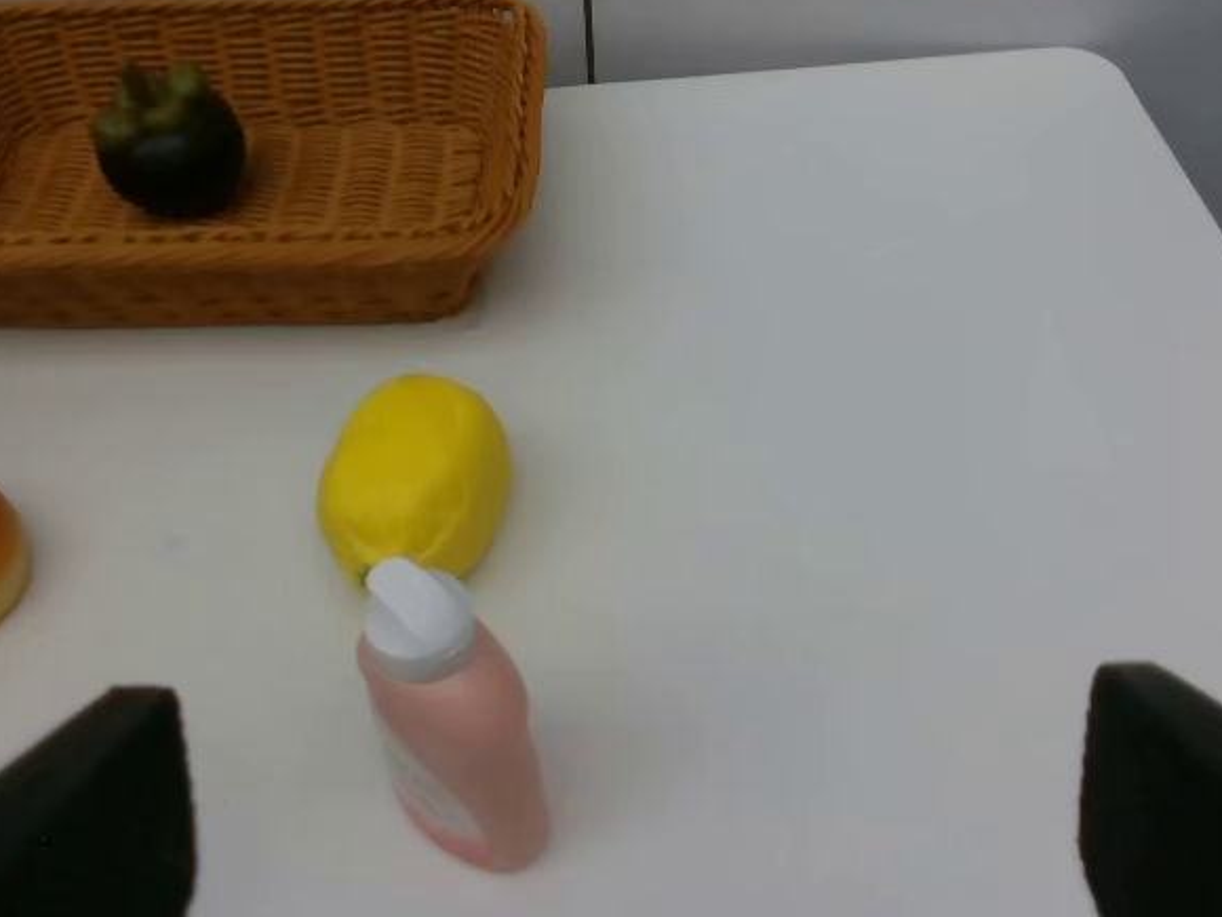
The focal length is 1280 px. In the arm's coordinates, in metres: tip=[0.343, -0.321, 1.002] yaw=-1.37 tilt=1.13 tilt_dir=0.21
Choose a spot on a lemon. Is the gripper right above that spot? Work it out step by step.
Lemon: at (414, 485)
Spot straight below the gripper: below the picture
Gap right in the picture ≈ -0.060 m
Gap up in the picture ≈ 0.217 m
Picture right, in the arm's axes = (cos(yaw), sin(yaw)) = (cos(-1.37), sin(-1.37)) = (0.199, -0.980)
Picture up, in the arm's axes = (-sin(yaw), cos(yaw)) = (0.980, 0.199)
Move = gap right · picture right + gap up · picture up = -0.060 · (0.199, -0.980) + 0.217 · (0.980, 0.199) = (0.201, 0.102) m
New position = tip + move = (0.343, -0.321) + (0.201, 0.102) = (0.544, -0.219) m
Distance to move = √(0.201² + 0.102²) = 0.225 m
Lined up (within 0.02 m)? 0.225 ≥ 0.02, so no
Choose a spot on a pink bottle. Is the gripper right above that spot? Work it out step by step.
Pink bottle: at (447, 686)
Spot straight below the gripper: below the picture
Gap right in the picture ≈ -0.038 m
Gap up in the picture ≈ 0.113 m
Picture right, in the arm's axes = (cos(yaw), sin(yaw)) = (cos(-1.37), sin(-1.37)) = (0.199, -0.980)
Picture up, in the arm's axes = (-sin(yaw), cos(yaw)) = (0.980, 0.199)
Move = gap right · picture right + gap up · picture up = -0.038 · (0.199, -0.980) + 0.113 · (0.980, 0.199) = (0.103, 0.060) m
New position = tip + move = (0.343, -0.321) + (0.103, 0.060) = (0.446, -0.261) m
Distance to move = √(0.103² + 0.060²) = 0.119 m
Lined up (within 0.02 m)? 0.119 ≥ 0.02, so no
